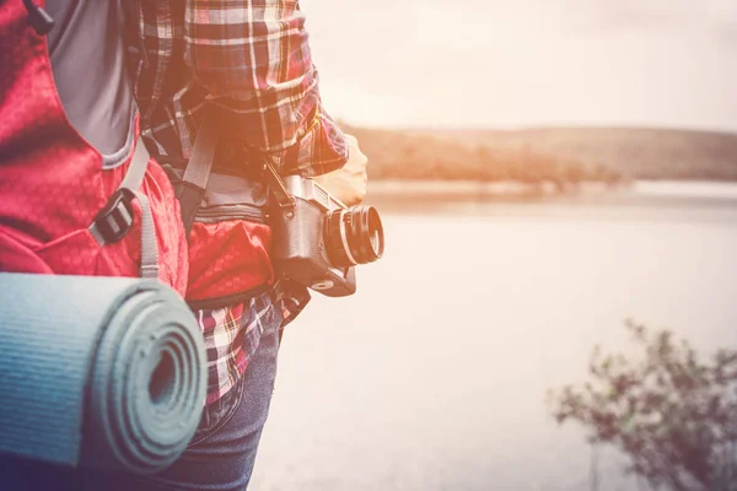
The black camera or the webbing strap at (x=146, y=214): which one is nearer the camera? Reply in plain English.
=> The webbing strap is the nearer one.
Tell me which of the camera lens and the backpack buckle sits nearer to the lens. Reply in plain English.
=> Should be the backpack buckle.
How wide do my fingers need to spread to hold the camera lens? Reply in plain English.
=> Close to 6.9 cm.
